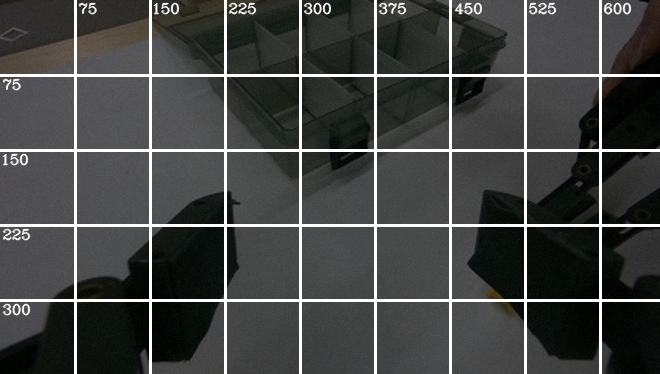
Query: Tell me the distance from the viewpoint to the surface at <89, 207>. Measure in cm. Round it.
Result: 20
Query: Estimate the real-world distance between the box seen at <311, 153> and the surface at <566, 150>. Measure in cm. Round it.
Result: 18
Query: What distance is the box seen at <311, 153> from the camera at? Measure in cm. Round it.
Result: 20
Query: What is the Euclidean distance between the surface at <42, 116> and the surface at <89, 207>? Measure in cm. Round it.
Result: 11
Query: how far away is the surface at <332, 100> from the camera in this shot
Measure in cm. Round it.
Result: 22
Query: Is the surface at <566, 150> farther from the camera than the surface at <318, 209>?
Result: Yes
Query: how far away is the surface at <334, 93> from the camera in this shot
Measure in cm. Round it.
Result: 22
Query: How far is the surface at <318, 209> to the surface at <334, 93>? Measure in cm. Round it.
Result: 7
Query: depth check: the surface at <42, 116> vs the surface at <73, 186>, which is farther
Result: surface at <42, 116>
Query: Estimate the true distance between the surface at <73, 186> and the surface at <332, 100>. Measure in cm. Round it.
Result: 17
